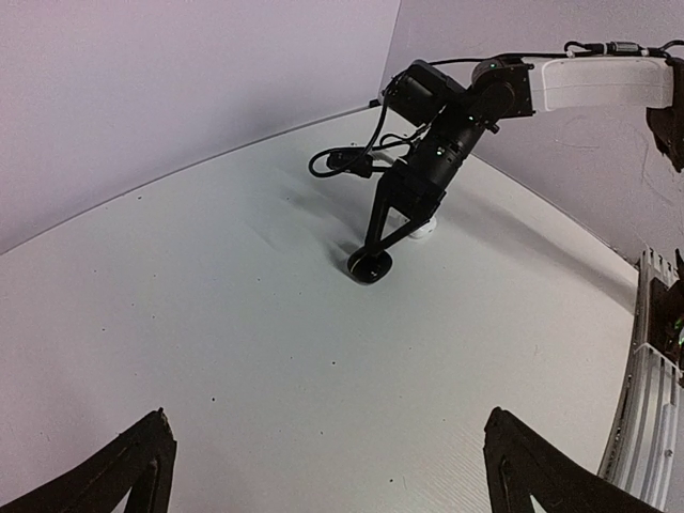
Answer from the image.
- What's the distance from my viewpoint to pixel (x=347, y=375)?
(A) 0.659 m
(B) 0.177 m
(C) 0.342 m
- C
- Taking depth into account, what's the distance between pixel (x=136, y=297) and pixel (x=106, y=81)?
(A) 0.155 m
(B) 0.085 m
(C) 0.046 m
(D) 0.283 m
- D
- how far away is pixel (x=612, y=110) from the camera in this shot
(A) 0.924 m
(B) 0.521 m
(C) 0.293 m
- B
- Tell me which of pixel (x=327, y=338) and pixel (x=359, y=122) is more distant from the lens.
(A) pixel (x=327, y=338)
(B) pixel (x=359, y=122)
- B
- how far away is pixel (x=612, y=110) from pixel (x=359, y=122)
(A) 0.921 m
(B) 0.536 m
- B
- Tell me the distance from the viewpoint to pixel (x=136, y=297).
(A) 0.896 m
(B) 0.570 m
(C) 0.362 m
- C
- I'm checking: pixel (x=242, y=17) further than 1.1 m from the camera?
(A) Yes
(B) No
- B
